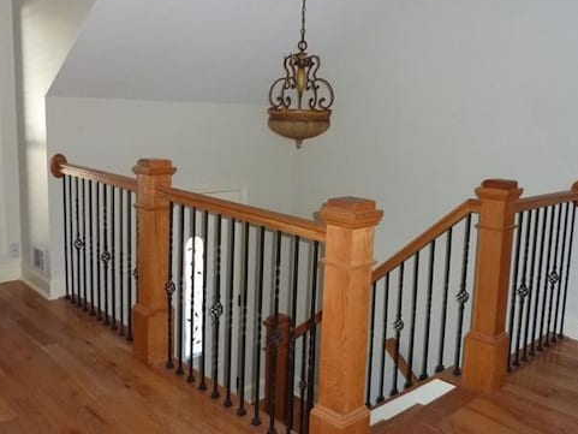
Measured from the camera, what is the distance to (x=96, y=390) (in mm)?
2828

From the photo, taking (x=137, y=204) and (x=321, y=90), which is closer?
(x=137, y=204)

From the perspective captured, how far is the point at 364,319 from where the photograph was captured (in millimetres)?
2101

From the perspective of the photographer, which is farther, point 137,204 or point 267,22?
point 267,22

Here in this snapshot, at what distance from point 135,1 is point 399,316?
2.28m

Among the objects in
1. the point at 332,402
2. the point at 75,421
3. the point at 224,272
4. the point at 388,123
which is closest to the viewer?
the point at 332,402

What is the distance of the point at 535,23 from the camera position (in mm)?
3527

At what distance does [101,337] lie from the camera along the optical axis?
3459 mm

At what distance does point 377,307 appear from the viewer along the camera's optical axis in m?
4.67

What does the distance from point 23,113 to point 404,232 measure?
2.98 m

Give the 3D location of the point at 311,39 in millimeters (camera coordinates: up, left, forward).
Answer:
(1341, -172, 4273)

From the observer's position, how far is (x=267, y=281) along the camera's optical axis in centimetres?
550

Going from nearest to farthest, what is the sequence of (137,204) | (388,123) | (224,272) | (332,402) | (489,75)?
(332,402), (137,204), (489,75), (388,123), (224,272)

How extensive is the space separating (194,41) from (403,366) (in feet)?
9.57

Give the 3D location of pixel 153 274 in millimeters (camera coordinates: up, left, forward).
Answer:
(-302, 713, 3061)

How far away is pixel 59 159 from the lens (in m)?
3.93

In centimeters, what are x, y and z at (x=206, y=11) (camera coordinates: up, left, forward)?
(128, 51, 353)

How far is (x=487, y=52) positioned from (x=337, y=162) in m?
1.63

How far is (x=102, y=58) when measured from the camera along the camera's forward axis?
11.9 feet

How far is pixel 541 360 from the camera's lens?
3.25 m

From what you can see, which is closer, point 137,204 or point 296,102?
point 137,204

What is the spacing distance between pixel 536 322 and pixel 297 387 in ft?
9.52

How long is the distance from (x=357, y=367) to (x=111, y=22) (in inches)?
95.4
